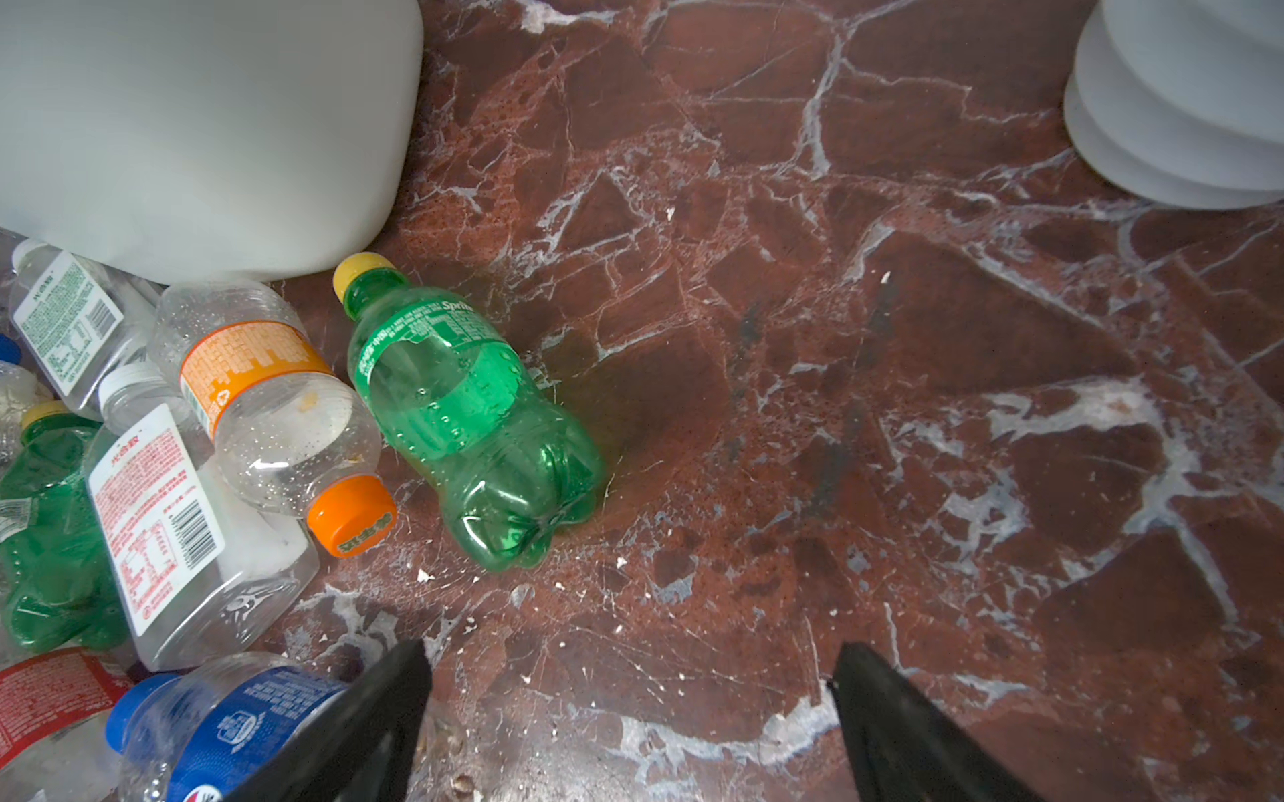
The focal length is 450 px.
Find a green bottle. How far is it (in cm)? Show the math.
Position in the image: (472, 416)
Edge pixels: (393, 447), (518, 357)
Span in pixels = sqrt((518 - 393)**2 + (447 - 357)**2) = 154 px
Physical span ~ 5.8 cm
Depth = focal length * physical span / span in pixels = 450 * 5.8 / 154 = 16.9 cm
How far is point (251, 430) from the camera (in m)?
0.184
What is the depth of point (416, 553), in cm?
21.9
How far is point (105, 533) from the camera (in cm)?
21.2
